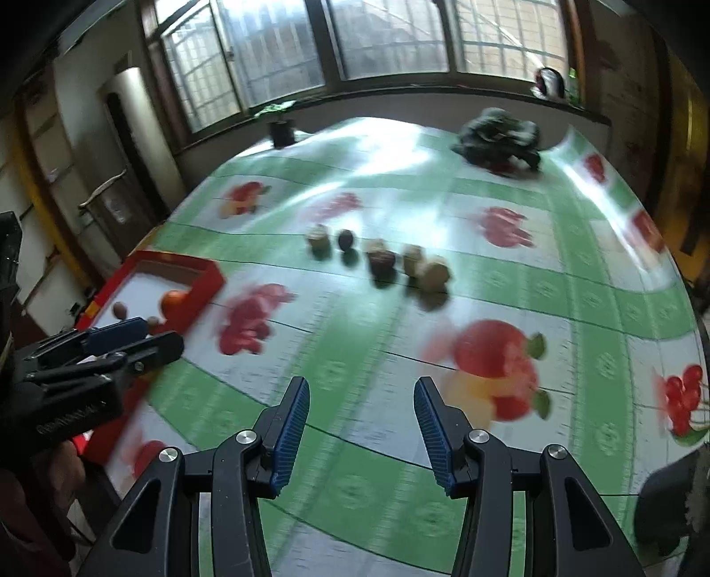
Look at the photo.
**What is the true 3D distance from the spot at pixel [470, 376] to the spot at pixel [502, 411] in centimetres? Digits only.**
3.3

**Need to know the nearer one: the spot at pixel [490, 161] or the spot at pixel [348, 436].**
spot at pixel [348, 436]

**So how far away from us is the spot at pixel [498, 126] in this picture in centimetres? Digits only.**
35.6

